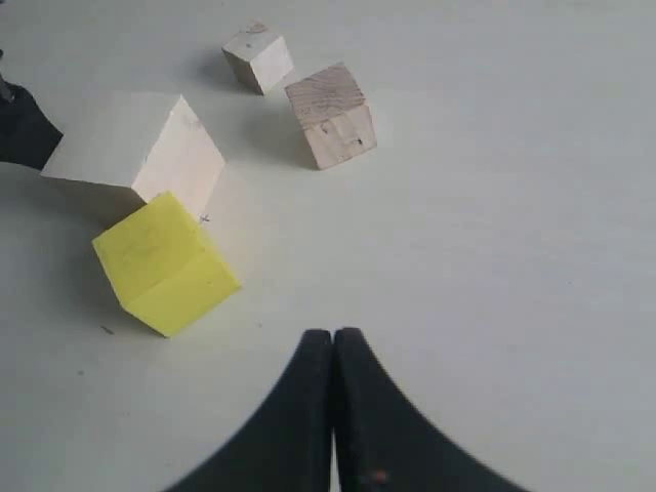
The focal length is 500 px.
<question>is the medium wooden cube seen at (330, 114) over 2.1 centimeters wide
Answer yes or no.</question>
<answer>yes</answer>
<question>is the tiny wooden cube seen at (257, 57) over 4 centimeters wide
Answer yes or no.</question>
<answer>yes</answer>
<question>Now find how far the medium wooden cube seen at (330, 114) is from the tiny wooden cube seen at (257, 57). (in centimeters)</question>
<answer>11.3 centimeters</answer>
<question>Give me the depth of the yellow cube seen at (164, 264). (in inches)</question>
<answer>12.0 inches</answer>
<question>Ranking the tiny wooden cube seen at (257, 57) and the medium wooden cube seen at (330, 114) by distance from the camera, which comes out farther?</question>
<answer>the tiny wooden cube</answer>
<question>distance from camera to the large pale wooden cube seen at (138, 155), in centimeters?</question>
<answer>32.9 centimeters</answer>
